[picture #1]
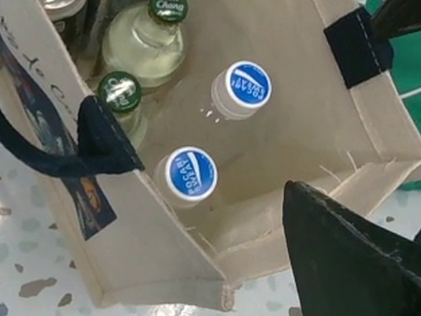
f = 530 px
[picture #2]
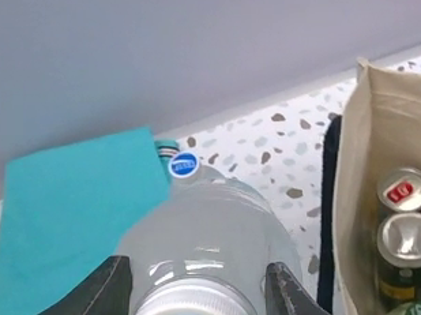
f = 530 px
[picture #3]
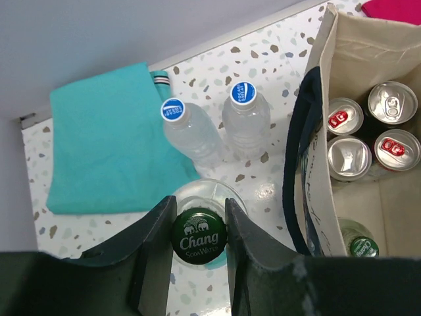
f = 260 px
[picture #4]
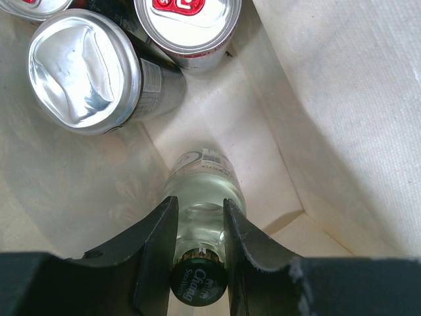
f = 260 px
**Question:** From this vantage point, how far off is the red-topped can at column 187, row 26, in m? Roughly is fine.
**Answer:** 0.13

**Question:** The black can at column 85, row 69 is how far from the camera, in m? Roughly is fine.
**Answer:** 0.11

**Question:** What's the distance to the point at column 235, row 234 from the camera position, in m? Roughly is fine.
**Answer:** 0.09

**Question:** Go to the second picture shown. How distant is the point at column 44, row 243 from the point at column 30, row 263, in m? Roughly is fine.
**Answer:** 0.03

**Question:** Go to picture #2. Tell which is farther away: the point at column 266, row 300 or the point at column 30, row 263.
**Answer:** point at column 30, row 263

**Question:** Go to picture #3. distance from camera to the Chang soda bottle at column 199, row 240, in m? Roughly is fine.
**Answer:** 0.12

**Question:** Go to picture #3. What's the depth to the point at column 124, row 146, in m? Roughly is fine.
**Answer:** 0.49

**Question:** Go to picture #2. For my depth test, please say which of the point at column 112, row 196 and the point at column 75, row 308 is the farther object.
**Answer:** point at column 112, row 196

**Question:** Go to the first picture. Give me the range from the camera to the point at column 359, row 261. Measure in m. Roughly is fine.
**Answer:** 0.10

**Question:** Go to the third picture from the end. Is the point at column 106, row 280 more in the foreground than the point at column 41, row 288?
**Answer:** yes

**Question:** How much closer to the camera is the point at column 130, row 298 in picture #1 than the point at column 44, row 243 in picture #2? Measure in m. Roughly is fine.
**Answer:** 0.32

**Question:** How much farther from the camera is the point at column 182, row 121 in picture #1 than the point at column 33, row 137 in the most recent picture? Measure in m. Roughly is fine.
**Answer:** 0.21

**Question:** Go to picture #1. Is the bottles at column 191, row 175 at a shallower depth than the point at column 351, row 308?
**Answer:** no

